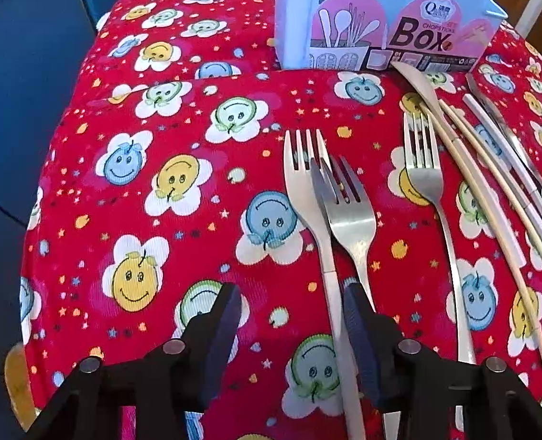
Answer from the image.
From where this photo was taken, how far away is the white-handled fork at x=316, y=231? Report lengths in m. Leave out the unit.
0.138
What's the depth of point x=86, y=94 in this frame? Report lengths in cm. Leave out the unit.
20.0
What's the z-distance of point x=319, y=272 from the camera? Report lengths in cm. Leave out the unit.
13.3
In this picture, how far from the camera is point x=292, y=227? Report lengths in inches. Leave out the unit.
5.6
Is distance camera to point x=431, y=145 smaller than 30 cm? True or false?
true
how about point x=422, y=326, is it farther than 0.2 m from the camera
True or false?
false
